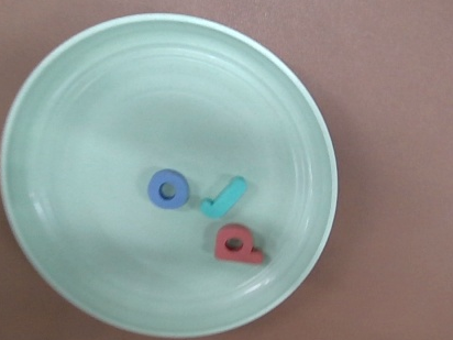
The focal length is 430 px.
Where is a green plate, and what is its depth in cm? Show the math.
Location: (144, 94)
Edge pixels: (0, 175), (335, 175)
Size in the image = 335 − 0 = 335 px
True size ≈ 19.3 cm
Distance from the camera = focal length × true size ÷ size in the image = 430 × 19.3 ÷ 335 = 24.8 cm
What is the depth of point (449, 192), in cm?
27.4
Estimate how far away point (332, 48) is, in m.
0.241
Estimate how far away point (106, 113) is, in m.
0.252
